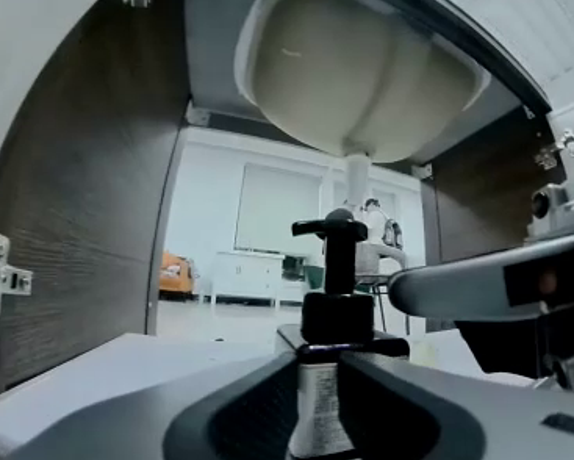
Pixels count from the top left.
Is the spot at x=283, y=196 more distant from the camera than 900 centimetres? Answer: No
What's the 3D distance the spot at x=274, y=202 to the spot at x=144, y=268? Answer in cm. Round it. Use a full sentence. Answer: As the crow flies, the spot at x=274, y=202 to the spot at x=144, y=268 is 399 centimetres.
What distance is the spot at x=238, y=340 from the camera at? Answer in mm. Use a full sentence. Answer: From the viewpoint of this photo, the spot at x=238, y=340 is 1243 millimetres away.
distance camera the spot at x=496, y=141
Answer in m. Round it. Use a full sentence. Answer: The spot at x=496, y=141 is at a depth of 0.45 metres.
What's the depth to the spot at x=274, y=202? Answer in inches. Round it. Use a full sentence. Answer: The spot at x=274, y=202 has a depth from the camera of 171 inches.
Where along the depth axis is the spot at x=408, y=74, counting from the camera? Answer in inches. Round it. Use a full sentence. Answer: The z-distance from the camera to the spot at x=408, y=74 is 12 inches.
